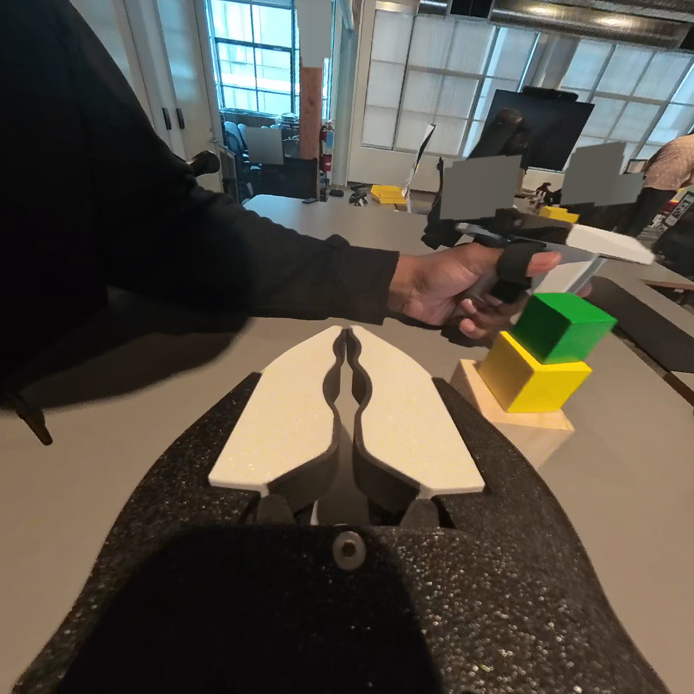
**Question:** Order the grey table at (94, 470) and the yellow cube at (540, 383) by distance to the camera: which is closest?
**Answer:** The yellow cube.

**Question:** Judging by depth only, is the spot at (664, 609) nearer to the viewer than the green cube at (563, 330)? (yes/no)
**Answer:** No.

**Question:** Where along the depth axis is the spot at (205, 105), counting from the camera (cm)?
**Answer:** 328.7 cm.

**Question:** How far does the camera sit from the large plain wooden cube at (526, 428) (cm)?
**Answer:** 12.1 cm.

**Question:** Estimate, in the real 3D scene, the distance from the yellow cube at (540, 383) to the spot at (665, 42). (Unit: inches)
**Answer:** 308.6 in.

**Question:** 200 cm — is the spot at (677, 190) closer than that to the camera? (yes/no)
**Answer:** No.

